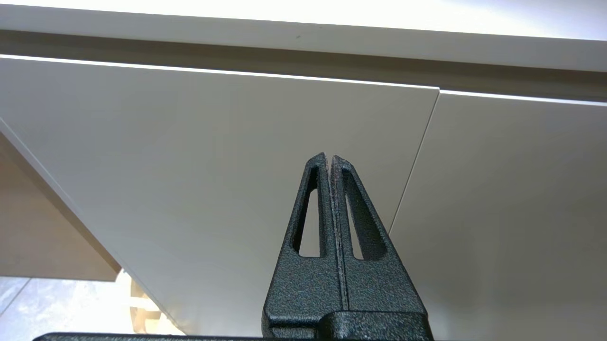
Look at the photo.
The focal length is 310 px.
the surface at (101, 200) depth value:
0.539 metres
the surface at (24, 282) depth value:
1.073 metres
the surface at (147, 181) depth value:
0.473 metres
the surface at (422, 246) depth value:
0.468 metres
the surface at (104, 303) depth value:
0.990 metres
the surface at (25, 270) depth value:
1.037 metres
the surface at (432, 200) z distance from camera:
0.389 metres
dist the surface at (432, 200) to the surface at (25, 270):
1.319 metres
